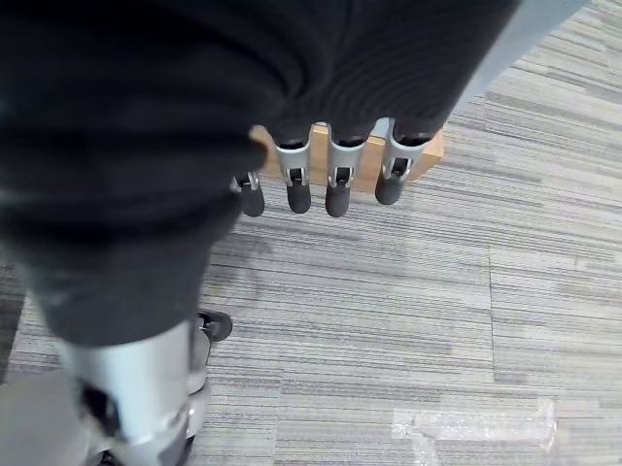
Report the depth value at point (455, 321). It's about 69.6 cm away.
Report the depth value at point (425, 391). It's about 64.7 cm away.
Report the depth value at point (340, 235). It's about 69.4 cm away.
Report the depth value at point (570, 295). It's about 76.7 cm away.
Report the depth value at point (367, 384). It's about 62.9 cm away.
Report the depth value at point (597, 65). It's about 99.9 cm away.
